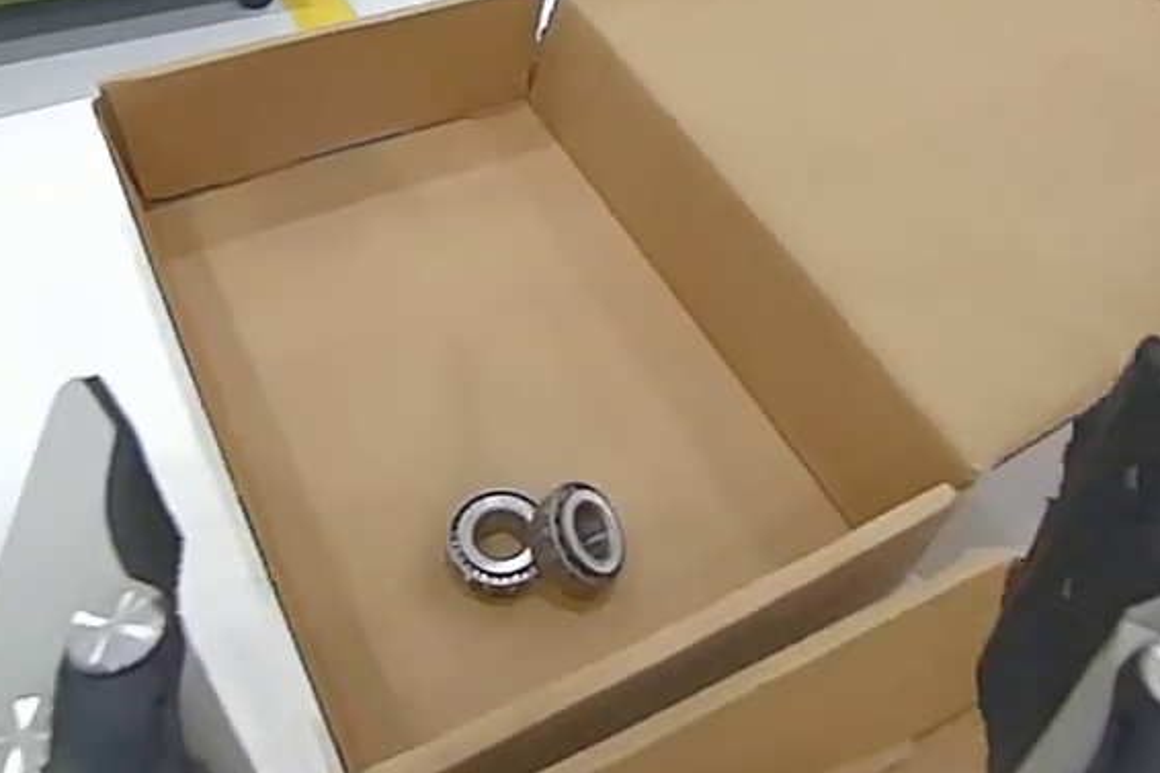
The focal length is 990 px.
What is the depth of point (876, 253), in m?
0.374
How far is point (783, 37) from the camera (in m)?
0.436
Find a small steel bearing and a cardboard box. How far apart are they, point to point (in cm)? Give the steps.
Small steel bearing: pixel (503, 513), depth: about 36.3 cm
Cardboard box: pixel (931, 76), depth: about 41.1 cm
Offset across the image: about 24.7 cm
Depth offset = 41.1 - 36.3 = 4.8 cm
Distance = sqrt(offset across the image^2 + depth offset^2) = sqrt(24.7^2 + 4.8^2) = 25.2 cm
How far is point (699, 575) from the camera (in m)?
0.363
